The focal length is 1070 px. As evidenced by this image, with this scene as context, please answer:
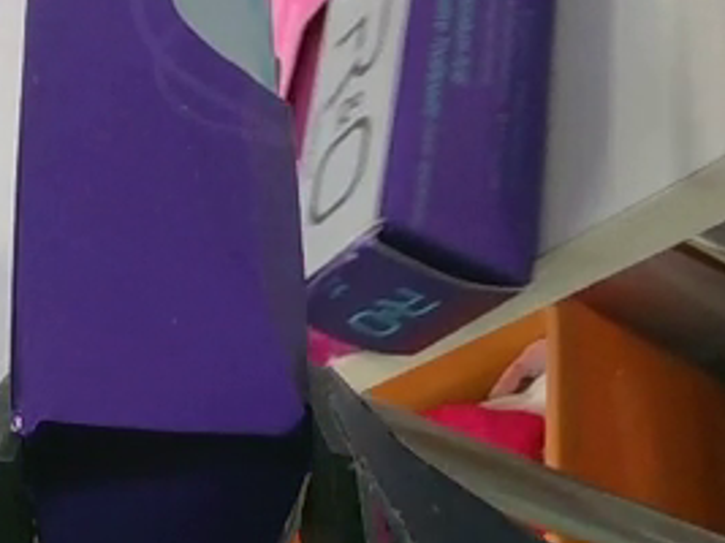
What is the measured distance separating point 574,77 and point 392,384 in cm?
49.2

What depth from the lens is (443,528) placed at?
0.091 m

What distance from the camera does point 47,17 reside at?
13.7cm

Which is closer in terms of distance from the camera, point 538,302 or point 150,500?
point 150,500

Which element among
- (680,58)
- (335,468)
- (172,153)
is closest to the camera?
(335,468)

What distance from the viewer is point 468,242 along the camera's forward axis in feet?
0.741

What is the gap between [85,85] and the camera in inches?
5.25

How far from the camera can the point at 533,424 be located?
1.972ft

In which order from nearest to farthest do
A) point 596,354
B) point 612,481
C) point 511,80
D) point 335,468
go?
point 335,468, point 511,80, point 612,481, point 596,354

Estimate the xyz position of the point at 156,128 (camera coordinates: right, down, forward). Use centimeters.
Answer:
(-2.6, -1.8, 13.3)

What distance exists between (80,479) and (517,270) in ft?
0.433

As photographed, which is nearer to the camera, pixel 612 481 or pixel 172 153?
pixel 172 153

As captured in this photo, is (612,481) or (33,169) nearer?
(33,169)

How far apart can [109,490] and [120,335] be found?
0.059ft

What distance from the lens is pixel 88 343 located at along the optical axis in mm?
117

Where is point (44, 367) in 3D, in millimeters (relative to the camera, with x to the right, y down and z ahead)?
(-35, 11, 114)

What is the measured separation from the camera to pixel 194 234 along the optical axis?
12.8cm

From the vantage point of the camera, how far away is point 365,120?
0.245 metres

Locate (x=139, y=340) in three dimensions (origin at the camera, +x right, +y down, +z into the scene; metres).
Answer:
(-0.025, 0.008, 0.119)

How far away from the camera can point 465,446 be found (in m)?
0.415

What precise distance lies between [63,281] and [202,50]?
0.132 feet

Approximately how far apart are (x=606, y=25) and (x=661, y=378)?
0.373 m

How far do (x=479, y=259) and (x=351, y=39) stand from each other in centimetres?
7.8
